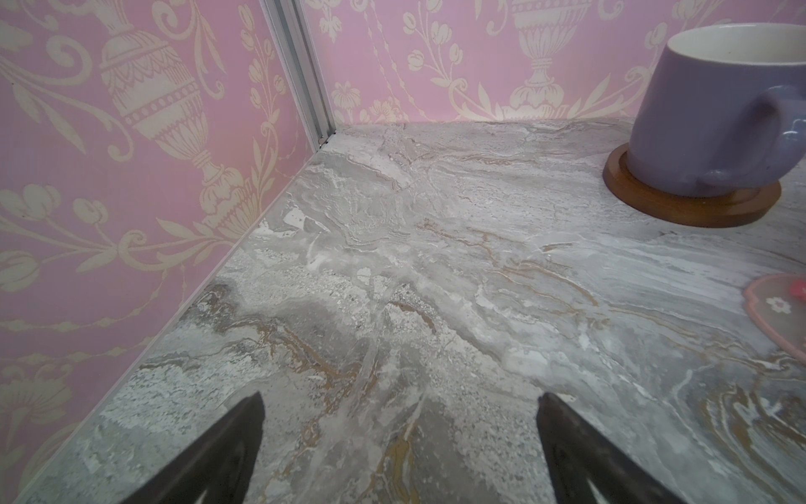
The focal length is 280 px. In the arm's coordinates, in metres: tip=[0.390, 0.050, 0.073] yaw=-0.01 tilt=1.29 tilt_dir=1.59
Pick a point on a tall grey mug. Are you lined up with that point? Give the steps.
Tall grey mug: pixel (718, 139)
Where the gripper would land if it went straight down: (413, 460)
Error right in the image ≈ 0.216 m
Error up in the image ≈ 0.145 m
Image right, in the arm's axes = (cos(yaw), sin(yaw)) = (cos(-0.01), sin(-0.01)) = (1.000, -0.010)
Image up, in the arm's axes = (-sin(yaw), cos(yaw)) = (0.010, 1.000)
Move = error right × image right + error up × image up = 0.216 × (1.000, -0.010) + 0.145 × (0.010, 1.000) = (0.217, 0.143) m
Goal = tip + move = (0.390, 0.050) + (0.217, 0.143) = (0.607, 0.193) m
Length of the move = √(0.217² + 0.143²) = 0.260 m
Lined up (within 0.02 m)? 0.260 ≥ 0.02, so no
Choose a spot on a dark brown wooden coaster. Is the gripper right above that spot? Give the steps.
Dark brown wooden coaster: pixel (681, 211)
Where the gripper would land if it went straight down: (413, 460)
Error right in the image ≈ 0.209 m
Error up in the image ≈ 0.133 m
Image right, in the arm's axes = (cos(yaw), sin(yaw)) = (cos(-0.01), sin(-0.01)) = (1.000, -0.010)
Image up, in the arm's axes = (-sin(yaw), cos(yaw)) = (0.010, 1.000)
Move = error right × image right + error up × image up = 0.209 × (1.000, -0.010) + 0.133 × (0.010, 1.000) = (0.210, 0.131) m
Goal = tip + move = (0.390, 0.050) + (0.210, 0.131) = (0.600, 0.181) m
Length of the move = √(0.210² + 0.131²) = 0.248 m
Lined up (within 0.02 m)? 0.248 ≥ 0.02, so no
